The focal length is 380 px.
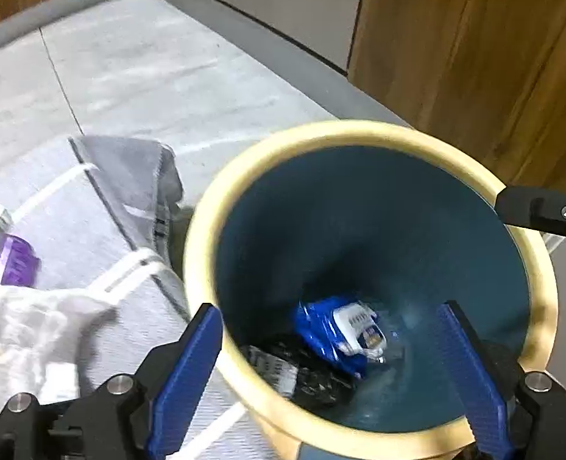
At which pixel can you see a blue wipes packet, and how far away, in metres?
[340,332], 0.347 metres

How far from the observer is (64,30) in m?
0.979

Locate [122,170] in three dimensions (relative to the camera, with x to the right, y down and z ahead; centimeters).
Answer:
(-17.5, -6.2, 37.6)

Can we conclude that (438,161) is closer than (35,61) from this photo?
Yes

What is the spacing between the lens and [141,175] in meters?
0.397

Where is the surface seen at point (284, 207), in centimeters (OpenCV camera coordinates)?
(0.1, -1.9, 32.2)

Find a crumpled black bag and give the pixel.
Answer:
[312, 375]

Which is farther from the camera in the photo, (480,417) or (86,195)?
(86,195)

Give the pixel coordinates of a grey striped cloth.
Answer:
(117, 195)

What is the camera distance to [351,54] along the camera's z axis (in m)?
0.587

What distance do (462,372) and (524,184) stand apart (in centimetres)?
46.9

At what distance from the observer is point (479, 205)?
28.6cm

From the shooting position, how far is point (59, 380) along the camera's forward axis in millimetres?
178

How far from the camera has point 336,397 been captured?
1.163 ft

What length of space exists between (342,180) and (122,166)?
23.5cm

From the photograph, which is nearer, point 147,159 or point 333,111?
point 147,159

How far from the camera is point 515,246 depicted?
256mm

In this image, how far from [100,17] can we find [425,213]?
1.243 metres

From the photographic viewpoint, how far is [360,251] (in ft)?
1.349

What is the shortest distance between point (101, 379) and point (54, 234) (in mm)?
127
